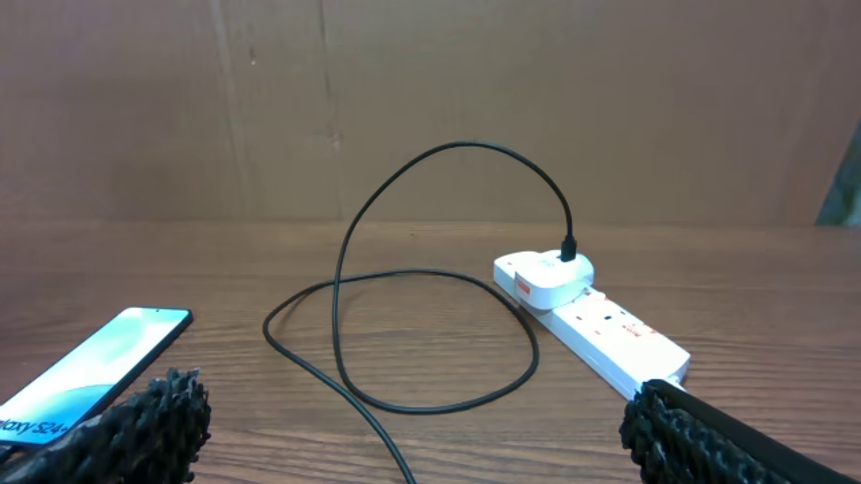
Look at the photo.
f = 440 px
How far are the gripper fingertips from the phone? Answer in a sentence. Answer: The phone sits 376 mm from the gripper's fingertips.
